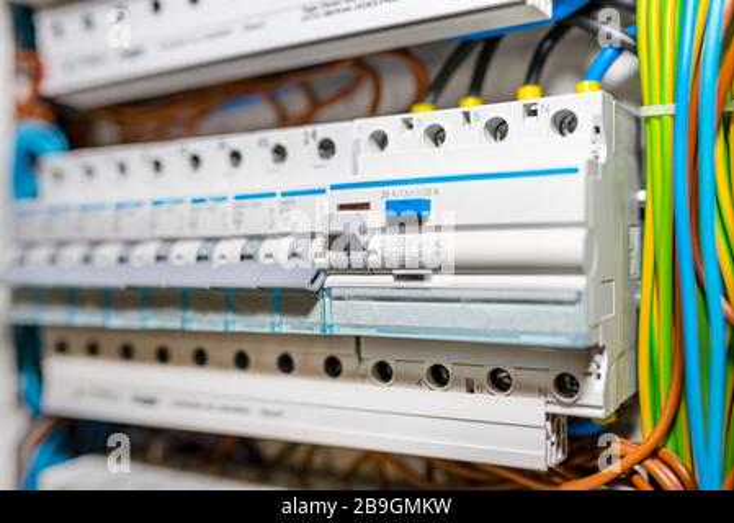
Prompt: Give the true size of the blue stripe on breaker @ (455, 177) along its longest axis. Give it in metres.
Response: 0.063 m

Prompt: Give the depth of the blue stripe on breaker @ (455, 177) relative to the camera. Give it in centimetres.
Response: 26.4 cm

